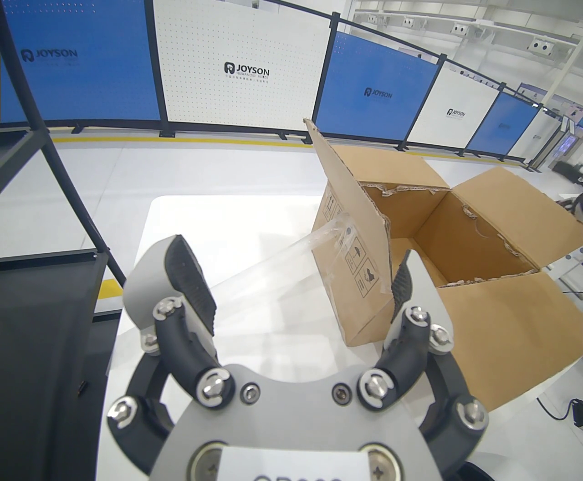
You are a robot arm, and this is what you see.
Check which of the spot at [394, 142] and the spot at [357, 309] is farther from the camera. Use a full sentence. Given the spot at [394, 142] and the spot at [357, 309], the farther one from the lens is the spot at [394, 142].
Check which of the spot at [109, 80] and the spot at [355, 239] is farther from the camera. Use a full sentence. Given the spot at [109, 80] and the spot at [355, 239], the farther one from the lens is the spot at [109, 80].
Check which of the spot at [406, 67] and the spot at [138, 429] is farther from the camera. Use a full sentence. Given the spot at [406, 67] and the spot at [138, 429], the farther one from the lens is the spot at [406, 67].
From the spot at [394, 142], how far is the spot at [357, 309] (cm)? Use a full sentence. From the spot at [394, 142] to the spot at [357, 309] it is 315 centimeters.
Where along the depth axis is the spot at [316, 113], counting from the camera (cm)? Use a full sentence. By my estimate, the spot at [316, 113] is 231 centimeters from the camera.
